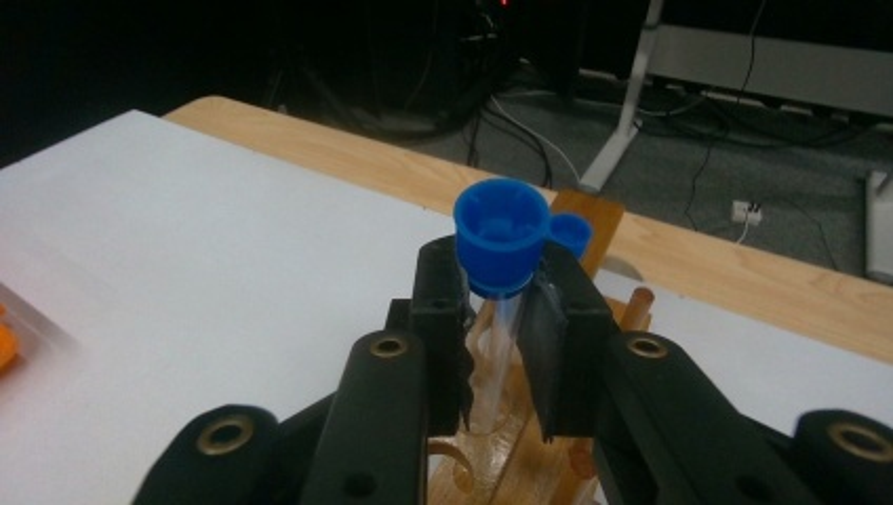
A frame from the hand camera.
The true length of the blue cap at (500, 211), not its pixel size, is 0.7 inches.
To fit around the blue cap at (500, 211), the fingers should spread 0.5 inches.
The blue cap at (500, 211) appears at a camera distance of 2.9 inches.
